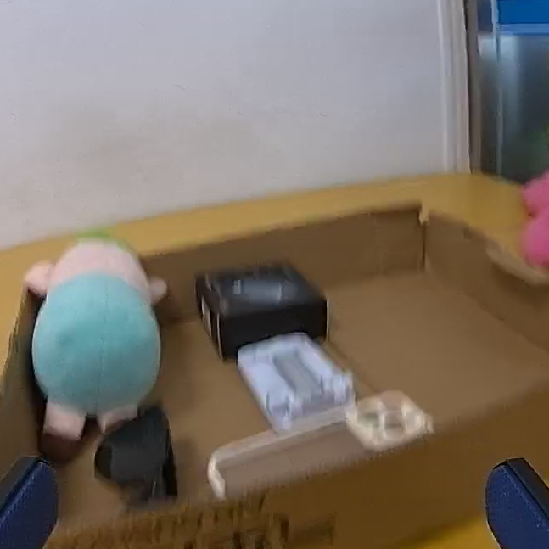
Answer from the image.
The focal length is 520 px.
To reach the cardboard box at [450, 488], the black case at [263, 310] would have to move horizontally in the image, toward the right.
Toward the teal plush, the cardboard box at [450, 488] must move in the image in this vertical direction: up.
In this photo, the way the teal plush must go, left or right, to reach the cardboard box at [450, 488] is right.
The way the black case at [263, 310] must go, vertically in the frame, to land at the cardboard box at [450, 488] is down.
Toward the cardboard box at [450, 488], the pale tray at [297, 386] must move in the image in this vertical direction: down.
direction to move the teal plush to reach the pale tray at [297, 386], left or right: right
